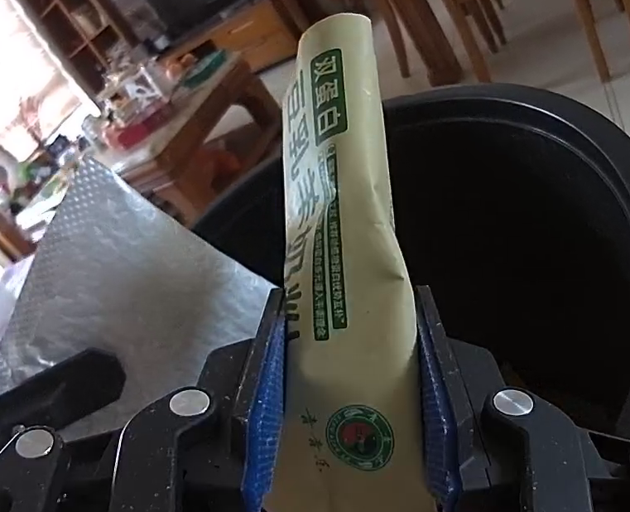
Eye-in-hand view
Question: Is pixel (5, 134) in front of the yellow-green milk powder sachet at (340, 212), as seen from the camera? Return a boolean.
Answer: False

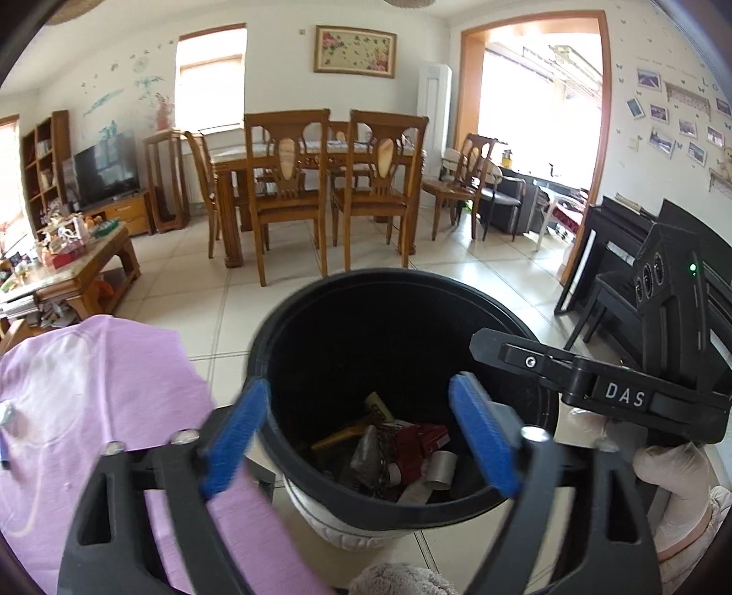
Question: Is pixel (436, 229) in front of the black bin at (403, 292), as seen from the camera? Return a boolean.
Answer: False

